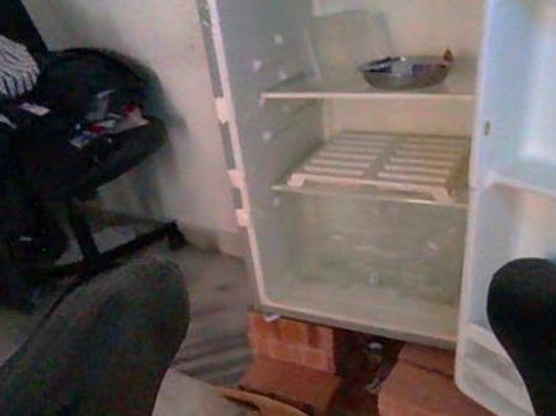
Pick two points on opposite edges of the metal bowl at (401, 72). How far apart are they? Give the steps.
Real span ~ 13.6 cm
Endpoints: (363, 77), (451, 67)
Apparent span = sqrt((451 - 363)**2 + (77 - 67)**2) = 89 px
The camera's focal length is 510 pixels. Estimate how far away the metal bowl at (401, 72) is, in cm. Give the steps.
Depth = focal length * real span / apparent span = 510 * 13.6 / 89 = 77.9 cm
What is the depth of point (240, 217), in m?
0.915
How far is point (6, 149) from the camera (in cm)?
106.8
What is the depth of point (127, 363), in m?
0.077
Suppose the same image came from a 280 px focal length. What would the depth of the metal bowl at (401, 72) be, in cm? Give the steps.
Depth = focal length * real span / apparent span = 280 * 13.6 / 89 = 42.8 cm
